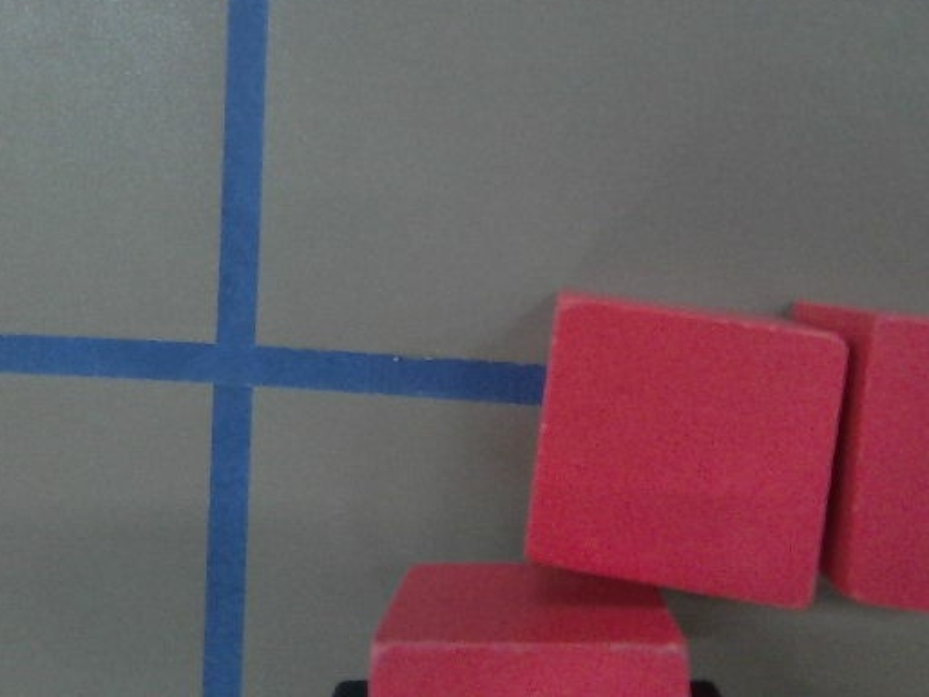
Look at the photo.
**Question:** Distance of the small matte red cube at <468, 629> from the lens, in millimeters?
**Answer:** It's 144mm away.

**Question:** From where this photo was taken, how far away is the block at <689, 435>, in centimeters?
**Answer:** Maybe 14.8cm.

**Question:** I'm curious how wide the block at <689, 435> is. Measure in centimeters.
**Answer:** 5.0cm

